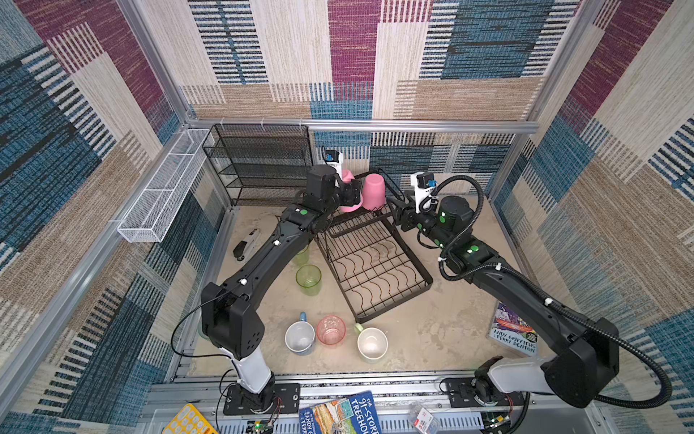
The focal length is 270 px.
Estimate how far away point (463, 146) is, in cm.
108.7
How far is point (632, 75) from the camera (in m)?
0.636
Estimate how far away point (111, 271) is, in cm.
65.2
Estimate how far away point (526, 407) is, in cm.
72.8
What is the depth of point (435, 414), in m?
0.727
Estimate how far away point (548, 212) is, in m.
0.922
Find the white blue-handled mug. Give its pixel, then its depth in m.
(299, 335), 0.829 m
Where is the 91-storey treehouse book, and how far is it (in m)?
(353, 414), 0.703 m
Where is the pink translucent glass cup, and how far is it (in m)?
(331, 329), 0.862 m
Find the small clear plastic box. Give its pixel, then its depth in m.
(422, 419), 0.700 m
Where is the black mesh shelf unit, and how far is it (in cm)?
(231, 148), 104.9 cm
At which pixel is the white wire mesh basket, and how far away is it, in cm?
(157, 203), 75.1 cm
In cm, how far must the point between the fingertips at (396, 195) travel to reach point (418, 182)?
12.0
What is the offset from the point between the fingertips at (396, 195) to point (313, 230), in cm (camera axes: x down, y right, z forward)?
9.0, -20.3, -15.5
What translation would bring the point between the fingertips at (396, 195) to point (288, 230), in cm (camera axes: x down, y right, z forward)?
9.0, -24.9, -18.7
